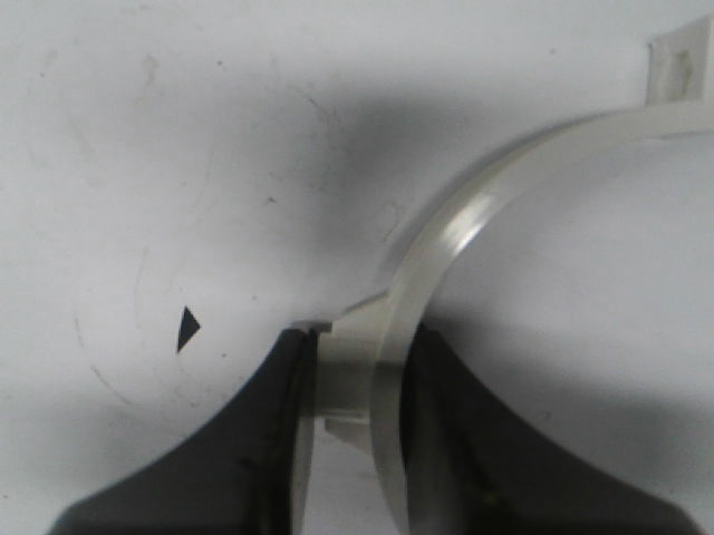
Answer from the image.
Q1. How far is the spot at pixel x=623, y=396 to the spot at pixel x=437, y=182? I need it in inches.
A1. 2.5

Q2. What's the camera depth reading for the spot at pixel x=534, y=469? I need it in inches.
A2. 2.7

Q3. Report the depth value at the spot at pixel x=623, y=396. I need it in inches.
A3. 4.9

Q4. please estimate depth for the spot at pixel x=121, y=389
I need it in inches.
A4. 4.9

